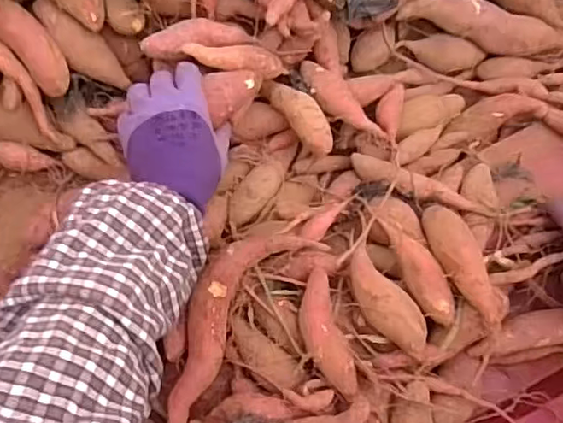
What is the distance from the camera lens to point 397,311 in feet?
1.628

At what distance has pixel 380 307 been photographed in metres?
0.497

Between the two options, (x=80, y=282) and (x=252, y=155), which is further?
(x=252, y=155)

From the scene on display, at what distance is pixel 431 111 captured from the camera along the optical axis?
619 mm

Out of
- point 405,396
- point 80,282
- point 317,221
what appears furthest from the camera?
point 317,221

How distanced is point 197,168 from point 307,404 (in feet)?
0.714

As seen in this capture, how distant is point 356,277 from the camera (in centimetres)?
52.0

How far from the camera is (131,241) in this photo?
1.334 ft

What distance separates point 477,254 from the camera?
493 mm

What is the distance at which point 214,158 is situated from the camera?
0.510 meters

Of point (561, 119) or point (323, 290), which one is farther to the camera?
point (561, 119)

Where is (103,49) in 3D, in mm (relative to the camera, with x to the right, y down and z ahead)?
(-179, -164, 593)

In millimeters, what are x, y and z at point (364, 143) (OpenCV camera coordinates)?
(86, -71, 612)

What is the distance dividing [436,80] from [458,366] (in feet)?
1.014

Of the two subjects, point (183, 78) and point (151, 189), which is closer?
point (151, 189)

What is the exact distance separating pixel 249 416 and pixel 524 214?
0.318 m

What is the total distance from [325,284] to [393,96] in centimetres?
21.7

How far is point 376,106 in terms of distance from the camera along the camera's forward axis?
61.6 cm

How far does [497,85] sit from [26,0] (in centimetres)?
48.3

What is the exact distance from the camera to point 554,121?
1.979 ft

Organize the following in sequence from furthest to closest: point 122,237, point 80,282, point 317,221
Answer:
point 317,221 > point 122,237 > point 80,282

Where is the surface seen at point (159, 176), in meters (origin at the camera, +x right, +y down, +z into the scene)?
(-0.105, -0.031, 0.510)

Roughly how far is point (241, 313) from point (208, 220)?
94mm
